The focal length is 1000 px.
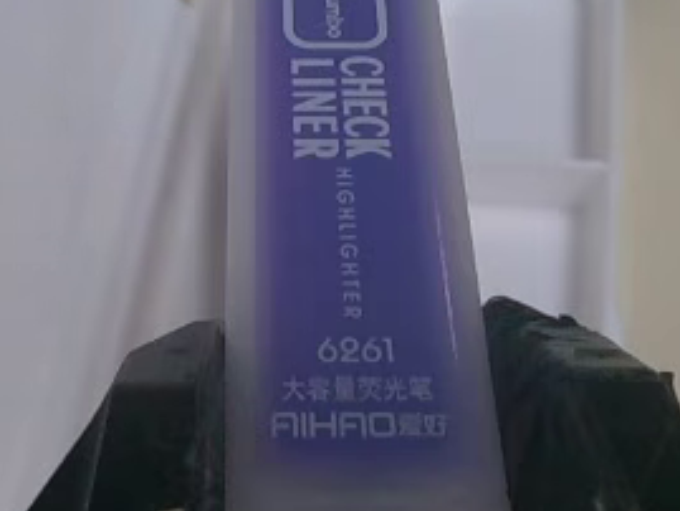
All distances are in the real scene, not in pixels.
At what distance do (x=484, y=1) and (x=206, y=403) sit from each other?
145 millimetres

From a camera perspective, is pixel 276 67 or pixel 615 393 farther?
pixel 276 67

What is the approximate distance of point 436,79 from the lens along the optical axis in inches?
4.49

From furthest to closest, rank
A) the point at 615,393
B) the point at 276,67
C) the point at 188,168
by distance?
the point at 188,168, the point at 276,67, the point at 615,393

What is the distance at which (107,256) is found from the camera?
184 millimetres

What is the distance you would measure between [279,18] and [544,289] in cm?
8.4

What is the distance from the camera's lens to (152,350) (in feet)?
0.310

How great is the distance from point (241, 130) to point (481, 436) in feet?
0.138

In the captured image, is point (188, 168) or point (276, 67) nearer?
point (276, 67)

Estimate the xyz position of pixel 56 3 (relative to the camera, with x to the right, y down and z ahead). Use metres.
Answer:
(-0.051, -0.046, 0.180)

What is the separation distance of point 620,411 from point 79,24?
0.139m

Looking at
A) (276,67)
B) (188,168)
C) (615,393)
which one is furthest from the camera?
(188,168)

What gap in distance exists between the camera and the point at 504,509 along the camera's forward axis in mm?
91

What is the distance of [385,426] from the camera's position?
90 millimetres

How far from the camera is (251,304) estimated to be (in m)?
0.098

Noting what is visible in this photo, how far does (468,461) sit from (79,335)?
0.344 feet

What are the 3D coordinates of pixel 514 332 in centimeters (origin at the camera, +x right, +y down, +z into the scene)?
(1.6, 0.7, 9.7)

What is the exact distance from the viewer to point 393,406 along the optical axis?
0.091 m

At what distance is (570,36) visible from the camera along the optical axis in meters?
0.204

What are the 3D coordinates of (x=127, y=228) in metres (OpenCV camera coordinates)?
(-0.040, -0.005, 0.189)

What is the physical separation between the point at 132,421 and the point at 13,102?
0.341 feet

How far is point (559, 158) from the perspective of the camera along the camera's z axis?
7.55 inches

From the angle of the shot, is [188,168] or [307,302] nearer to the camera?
[307,302]
